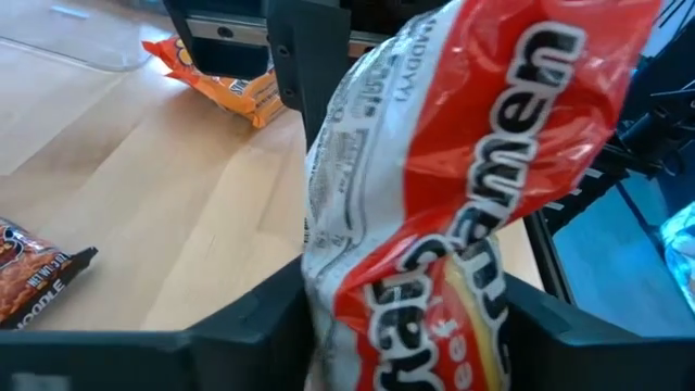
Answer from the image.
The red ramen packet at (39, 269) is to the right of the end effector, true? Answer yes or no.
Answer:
no
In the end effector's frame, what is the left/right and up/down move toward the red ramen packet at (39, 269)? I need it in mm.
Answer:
left: 191; down: 52
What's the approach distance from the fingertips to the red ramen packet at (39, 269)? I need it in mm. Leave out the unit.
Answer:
79
